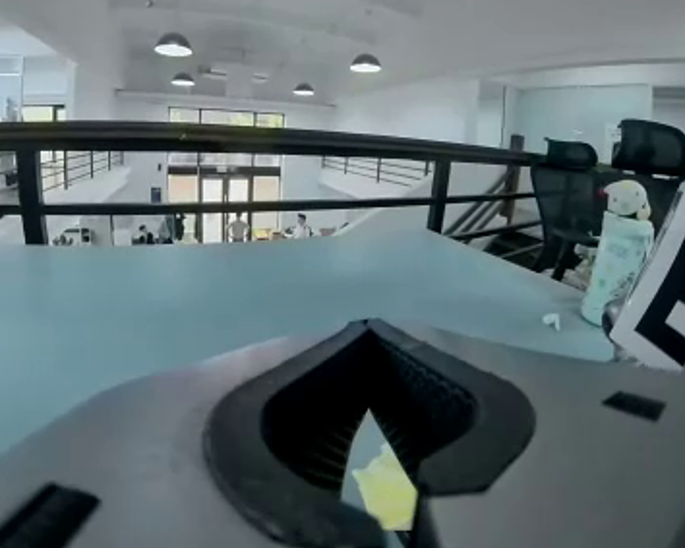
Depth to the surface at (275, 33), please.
4.46 m
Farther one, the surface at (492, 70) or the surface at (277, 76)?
the surface at (277, 76)
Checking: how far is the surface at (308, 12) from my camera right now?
3.93 m
